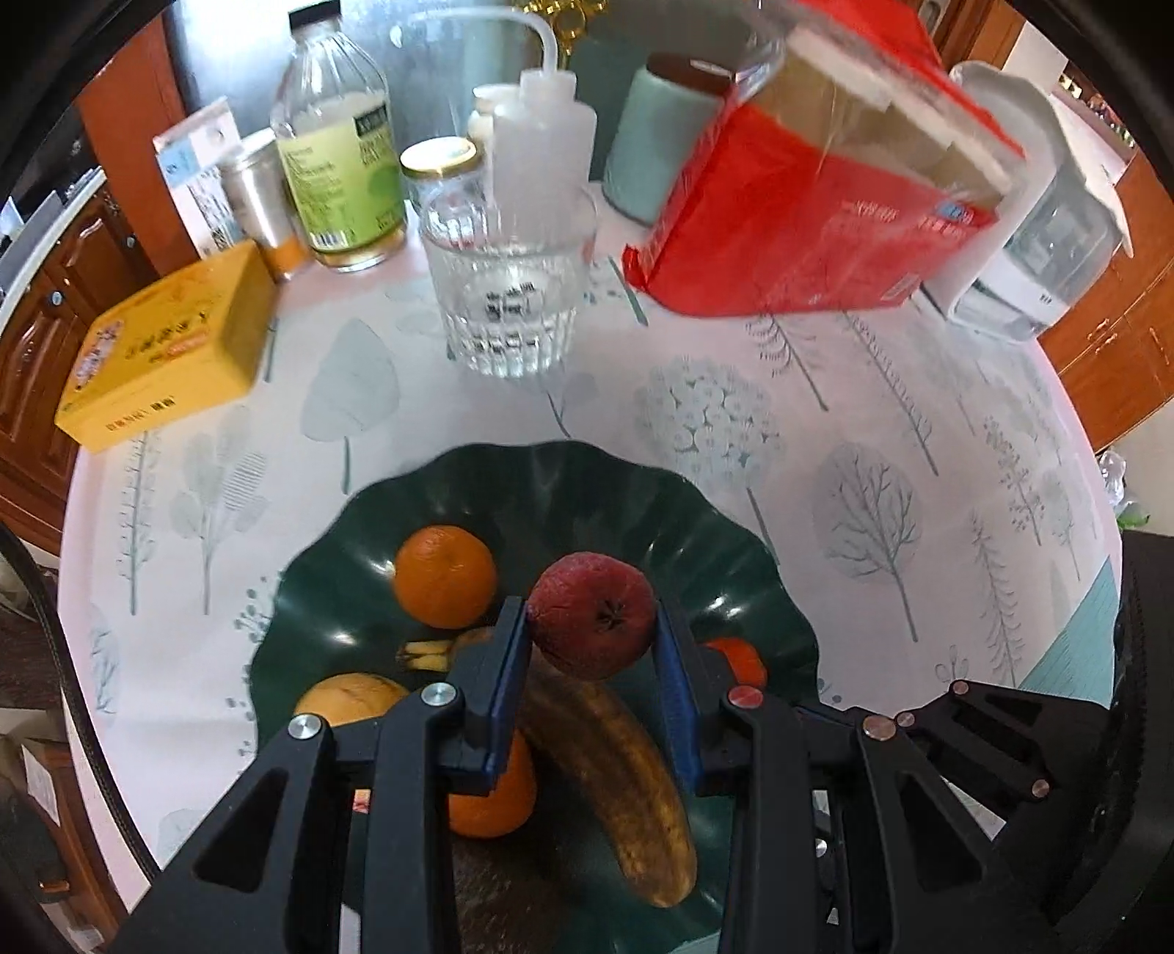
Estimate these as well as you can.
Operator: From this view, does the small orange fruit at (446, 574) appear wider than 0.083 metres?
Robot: no
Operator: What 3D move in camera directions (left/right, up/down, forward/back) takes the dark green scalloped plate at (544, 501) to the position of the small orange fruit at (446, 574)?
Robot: left by 0.033 metres, down by 0.026 metres and back by 0.034 metres
